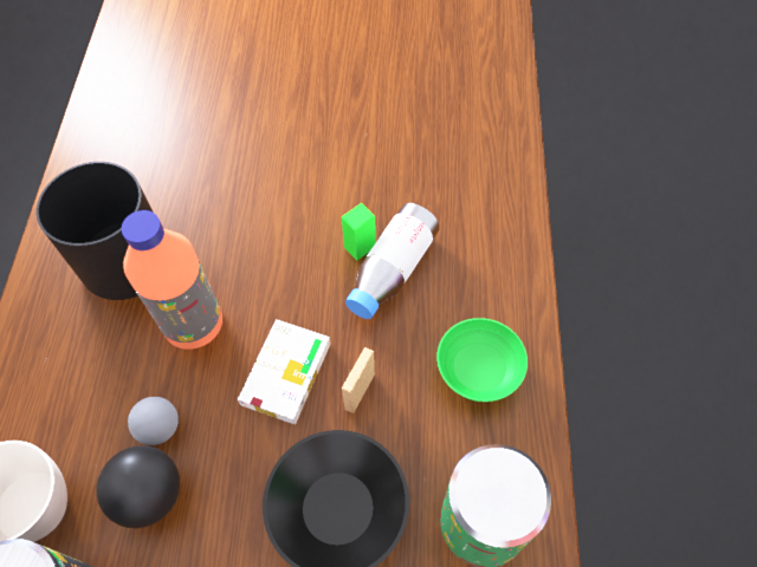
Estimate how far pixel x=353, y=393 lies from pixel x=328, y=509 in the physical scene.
about 4.0 inches
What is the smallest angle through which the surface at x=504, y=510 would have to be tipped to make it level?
about 0°
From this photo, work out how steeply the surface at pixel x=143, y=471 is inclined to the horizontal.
about 24°
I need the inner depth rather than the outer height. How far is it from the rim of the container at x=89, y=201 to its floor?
about 3.9 inches
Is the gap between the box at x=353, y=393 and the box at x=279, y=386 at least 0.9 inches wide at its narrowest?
yes
